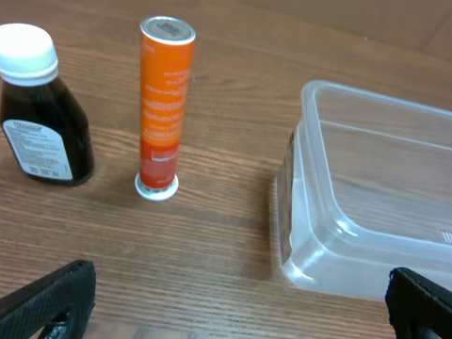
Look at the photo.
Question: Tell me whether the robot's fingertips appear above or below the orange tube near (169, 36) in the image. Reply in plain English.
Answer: The robot's fingertips appear below the orange tube near (169, 36) in the image.

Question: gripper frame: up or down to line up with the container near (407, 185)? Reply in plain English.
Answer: Move the gripper down.

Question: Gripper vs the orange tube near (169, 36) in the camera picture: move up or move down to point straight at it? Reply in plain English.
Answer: Up, toward the orange tube.

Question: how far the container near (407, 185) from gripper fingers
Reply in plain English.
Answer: 29.7 cm away.

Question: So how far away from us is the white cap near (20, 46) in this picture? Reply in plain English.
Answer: It's roughly 15.6 cm from the lens.

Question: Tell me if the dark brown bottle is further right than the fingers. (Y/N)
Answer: N

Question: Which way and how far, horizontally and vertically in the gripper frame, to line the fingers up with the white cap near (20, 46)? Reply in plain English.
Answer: It's 11.3 cm left and 6.1 cm up.

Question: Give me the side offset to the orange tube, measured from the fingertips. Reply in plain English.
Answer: Something like 3.4 cm left.

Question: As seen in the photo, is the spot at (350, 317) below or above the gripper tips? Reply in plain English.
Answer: The spot at (350, 317) appears below the gripper tips in the photo.

